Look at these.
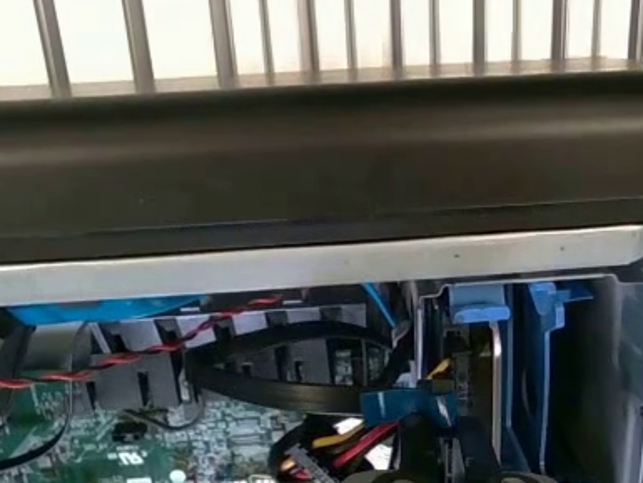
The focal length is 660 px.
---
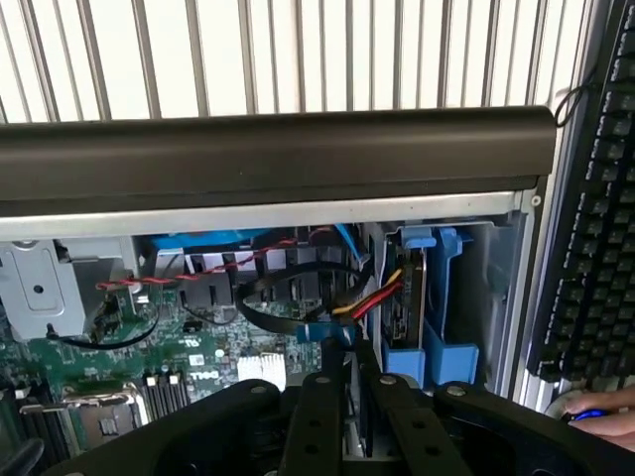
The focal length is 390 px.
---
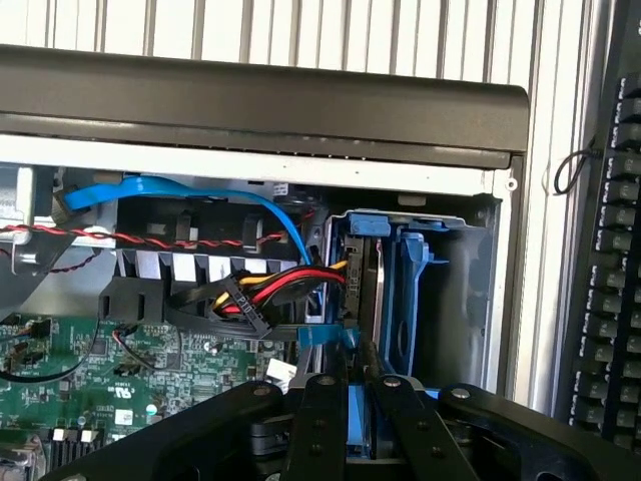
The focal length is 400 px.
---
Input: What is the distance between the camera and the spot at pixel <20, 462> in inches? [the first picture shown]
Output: 14.0
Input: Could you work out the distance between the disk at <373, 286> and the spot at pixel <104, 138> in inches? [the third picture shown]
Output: 5.0
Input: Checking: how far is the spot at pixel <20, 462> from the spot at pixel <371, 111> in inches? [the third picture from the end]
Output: 11.7
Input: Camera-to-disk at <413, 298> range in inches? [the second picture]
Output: 8.6
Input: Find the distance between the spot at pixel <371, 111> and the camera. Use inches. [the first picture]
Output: 6.3
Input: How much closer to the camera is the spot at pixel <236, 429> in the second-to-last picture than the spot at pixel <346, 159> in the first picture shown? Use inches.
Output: 2.7
